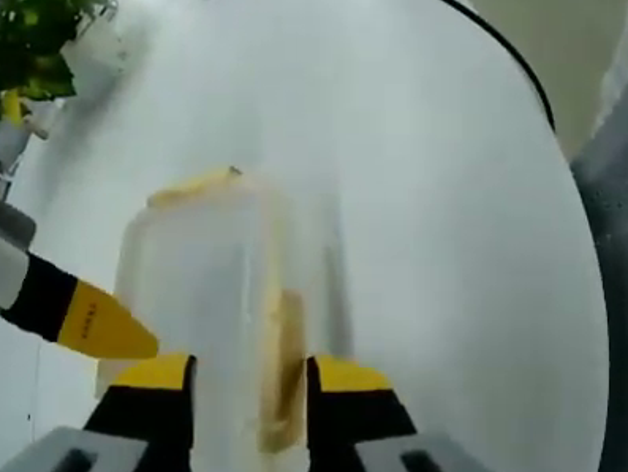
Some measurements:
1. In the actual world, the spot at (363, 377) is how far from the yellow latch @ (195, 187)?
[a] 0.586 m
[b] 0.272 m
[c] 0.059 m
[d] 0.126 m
d
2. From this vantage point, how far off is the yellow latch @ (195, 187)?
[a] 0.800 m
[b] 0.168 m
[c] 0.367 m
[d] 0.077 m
b
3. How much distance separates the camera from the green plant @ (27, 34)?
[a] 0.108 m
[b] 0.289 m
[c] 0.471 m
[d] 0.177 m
b
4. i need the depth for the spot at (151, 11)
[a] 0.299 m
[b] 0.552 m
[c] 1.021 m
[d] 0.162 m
b
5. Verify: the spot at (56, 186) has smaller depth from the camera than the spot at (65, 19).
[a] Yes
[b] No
b
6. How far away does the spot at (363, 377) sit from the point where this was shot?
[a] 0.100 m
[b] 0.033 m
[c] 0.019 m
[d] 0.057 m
a
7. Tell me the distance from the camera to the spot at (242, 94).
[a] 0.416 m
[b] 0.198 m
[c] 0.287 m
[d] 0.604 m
c
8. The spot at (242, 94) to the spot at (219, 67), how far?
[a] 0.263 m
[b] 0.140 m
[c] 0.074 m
c
